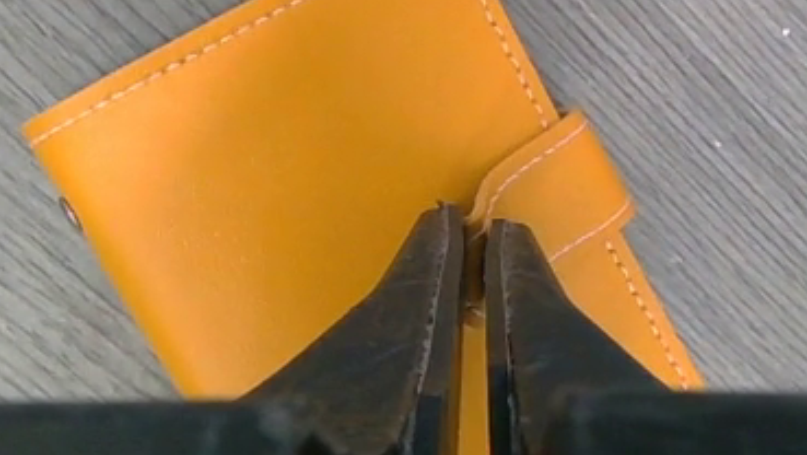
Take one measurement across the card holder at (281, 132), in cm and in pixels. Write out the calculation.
Real span ~ 7.8 cm
Opposite edges: (161, 357), (592, 129)
Span in pixels = sqrt((592 - 161)**2 + (357 - 129)**2) = 488 px
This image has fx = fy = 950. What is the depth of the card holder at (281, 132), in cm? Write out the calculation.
Distance from the camera = focal length * real span / span in pixels = 950 * 7.8 / 488 = 15.2 cm
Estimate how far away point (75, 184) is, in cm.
14.4
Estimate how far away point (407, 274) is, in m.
0.116
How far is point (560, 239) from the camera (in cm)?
15.7
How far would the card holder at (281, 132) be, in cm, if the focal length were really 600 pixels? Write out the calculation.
Distance from the camera = focal length * real span / span in pixels = 600 * 7.8 / 488 = 9.6 cm
